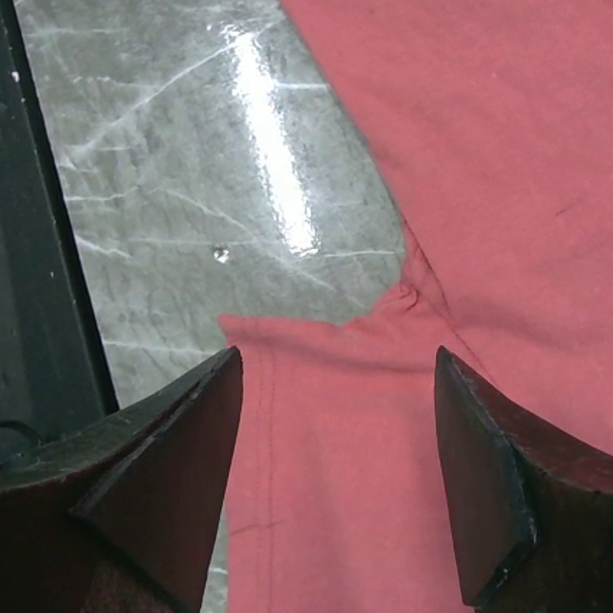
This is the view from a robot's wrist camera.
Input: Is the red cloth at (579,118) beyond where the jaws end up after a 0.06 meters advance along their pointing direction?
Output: Yes.
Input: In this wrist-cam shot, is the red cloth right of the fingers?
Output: Yes.
